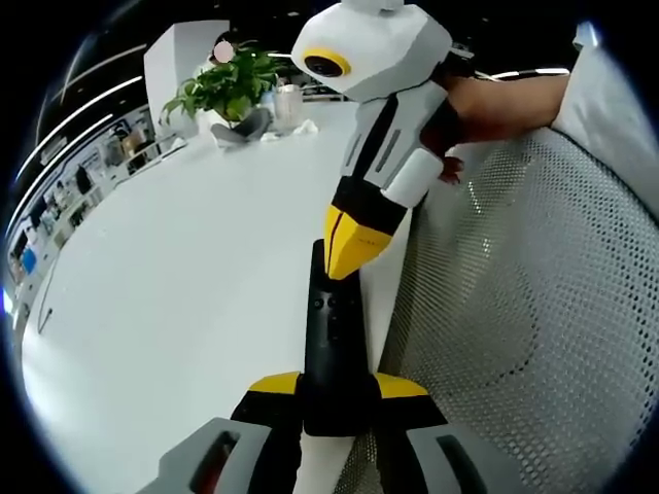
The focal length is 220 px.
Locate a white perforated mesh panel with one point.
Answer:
(535, 308)

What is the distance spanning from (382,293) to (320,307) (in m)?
0.05

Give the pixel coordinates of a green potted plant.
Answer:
(232,87)

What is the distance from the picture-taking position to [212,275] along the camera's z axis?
0.599 ft

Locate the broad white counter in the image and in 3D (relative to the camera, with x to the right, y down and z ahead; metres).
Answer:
(175, 298), at (-0.159, 0.033, 0.163)

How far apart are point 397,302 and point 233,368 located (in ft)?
0.43

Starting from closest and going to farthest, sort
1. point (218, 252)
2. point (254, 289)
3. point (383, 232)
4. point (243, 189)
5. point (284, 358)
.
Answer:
point (383, 232)
point (284, 358)
point (254, 289)
point (218, 252)
point (243, 189)

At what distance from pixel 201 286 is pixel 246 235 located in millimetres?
75

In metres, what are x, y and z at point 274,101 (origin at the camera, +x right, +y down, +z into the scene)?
(-0.183, -0.447, 0.450)

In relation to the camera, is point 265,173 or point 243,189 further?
point 265,173

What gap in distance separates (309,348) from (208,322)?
0.304 feet

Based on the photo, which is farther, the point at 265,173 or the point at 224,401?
the point at 265,173

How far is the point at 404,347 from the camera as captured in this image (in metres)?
0.14

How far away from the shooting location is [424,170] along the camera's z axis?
7.6 cm

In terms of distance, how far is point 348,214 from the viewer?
0.11 m

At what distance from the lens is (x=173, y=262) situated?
7.64 inches

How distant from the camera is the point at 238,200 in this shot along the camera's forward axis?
271mm

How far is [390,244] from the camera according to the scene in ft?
0.66

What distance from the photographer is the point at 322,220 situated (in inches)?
9.07

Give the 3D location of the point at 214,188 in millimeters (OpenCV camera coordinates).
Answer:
(-213, -128, 306)
